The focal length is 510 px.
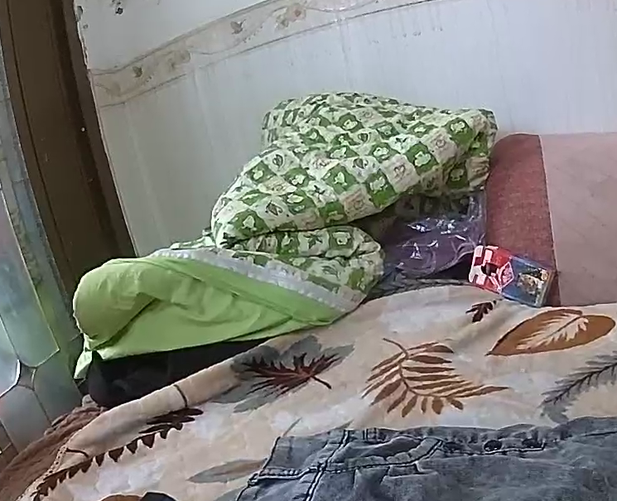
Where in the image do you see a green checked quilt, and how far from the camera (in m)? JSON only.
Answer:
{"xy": [349, 180], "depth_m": 0.711}

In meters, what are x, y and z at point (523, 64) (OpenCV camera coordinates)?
(0.382, -0.368, 0.854)

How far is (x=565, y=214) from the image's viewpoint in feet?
2.11

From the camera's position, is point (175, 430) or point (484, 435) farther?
point (175, 430)

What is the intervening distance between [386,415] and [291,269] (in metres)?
0.25

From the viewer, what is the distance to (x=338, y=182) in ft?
2.34

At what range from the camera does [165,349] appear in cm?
63.9

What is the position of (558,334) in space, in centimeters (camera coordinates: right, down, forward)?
(29.5, 9.4, 54.4)

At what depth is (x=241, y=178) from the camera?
77.3 cm

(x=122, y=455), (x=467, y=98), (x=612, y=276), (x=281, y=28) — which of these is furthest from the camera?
(x=281, y=28)

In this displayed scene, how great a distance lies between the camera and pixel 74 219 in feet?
3.60

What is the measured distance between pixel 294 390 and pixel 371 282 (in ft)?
0.67

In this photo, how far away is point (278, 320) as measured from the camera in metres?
0.64

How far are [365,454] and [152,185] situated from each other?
1062mm

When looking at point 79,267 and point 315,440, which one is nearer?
point 315,440

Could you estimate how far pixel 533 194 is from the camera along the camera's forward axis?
0.68 m

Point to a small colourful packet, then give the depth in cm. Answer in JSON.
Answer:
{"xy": [513, 275], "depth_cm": 66.2}

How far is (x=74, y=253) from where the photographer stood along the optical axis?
1089mm

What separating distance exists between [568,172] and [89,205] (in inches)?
39.89

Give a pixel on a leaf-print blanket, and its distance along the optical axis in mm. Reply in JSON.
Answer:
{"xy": [449, 354], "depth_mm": 551}
